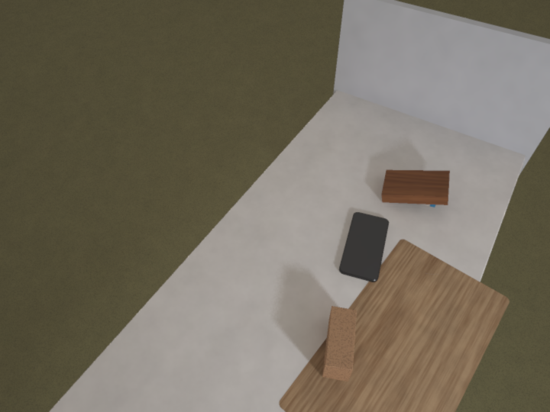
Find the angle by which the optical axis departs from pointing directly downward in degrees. 40
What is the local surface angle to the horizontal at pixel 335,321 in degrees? 0
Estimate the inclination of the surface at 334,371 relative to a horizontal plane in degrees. 90
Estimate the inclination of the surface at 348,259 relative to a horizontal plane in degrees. 0
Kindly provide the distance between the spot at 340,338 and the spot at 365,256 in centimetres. 20.3
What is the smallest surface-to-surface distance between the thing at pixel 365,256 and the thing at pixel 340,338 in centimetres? 9.2
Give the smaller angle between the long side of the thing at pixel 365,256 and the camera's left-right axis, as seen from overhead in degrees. 72
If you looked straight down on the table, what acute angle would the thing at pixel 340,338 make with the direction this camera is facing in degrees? 11
